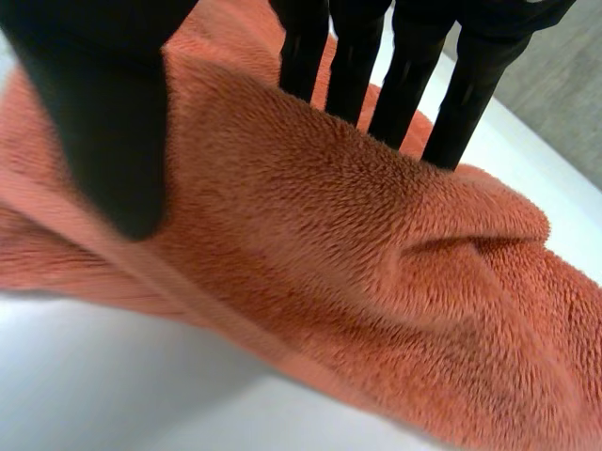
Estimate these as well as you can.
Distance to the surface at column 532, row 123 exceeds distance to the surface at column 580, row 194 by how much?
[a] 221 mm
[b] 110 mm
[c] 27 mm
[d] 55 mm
b
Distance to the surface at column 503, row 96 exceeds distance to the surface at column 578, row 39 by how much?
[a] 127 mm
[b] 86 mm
b
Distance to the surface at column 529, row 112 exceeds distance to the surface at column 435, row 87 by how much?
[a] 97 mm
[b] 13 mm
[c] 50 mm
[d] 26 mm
a
